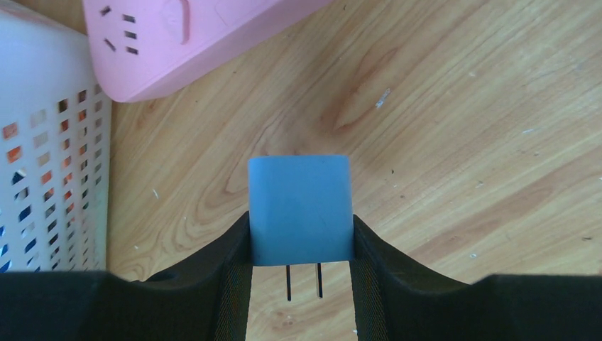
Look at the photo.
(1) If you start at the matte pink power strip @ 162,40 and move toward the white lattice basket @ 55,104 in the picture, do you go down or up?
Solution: down
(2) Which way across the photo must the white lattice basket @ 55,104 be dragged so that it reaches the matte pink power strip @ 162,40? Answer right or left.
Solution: right
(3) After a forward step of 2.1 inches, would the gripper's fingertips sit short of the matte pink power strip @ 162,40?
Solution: Nope
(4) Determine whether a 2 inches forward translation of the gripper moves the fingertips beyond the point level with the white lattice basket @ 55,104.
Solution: Yep
